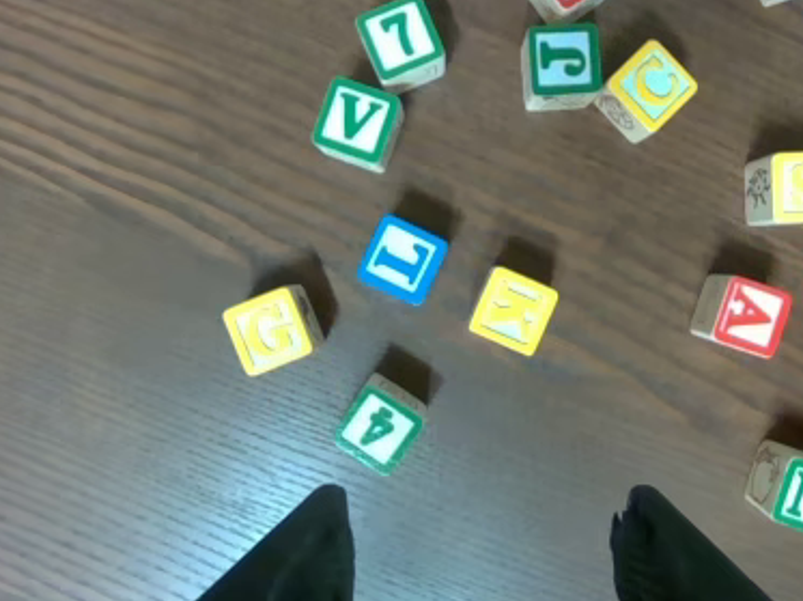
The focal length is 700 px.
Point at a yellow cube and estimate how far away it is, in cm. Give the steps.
Location: (513, 309)
Edge pixels: (480, 296), (547, 326)
Size in pixels = √((547 − 480)² + (326 − 296)²) = 73 px
Actual size ≈ 3.1 cm
Distance = focal length × actual size / size in pixels = 700 × 3.1 / 73 = 29.7 cm
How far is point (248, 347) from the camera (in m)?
0.29
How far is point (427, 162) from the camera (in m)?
0.33
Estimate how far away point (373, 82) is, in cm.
32.5
